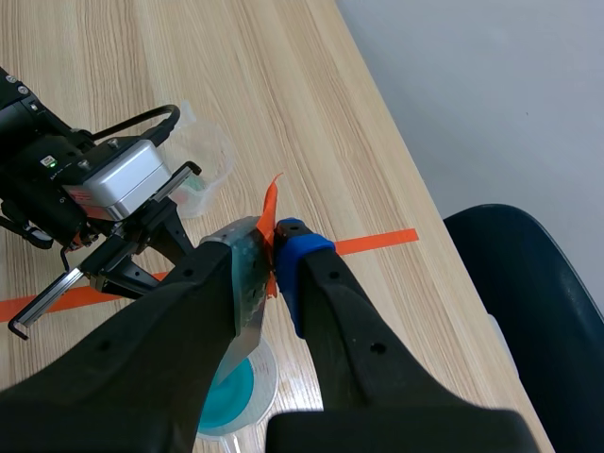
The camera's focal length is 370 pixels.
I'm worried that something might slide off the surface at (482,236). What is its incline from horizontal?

65°

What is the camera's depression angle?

57°

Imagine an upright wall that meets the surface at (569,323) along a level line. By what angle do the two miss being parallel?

49°

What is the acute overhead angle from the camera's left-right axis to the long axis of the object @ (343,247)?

18°

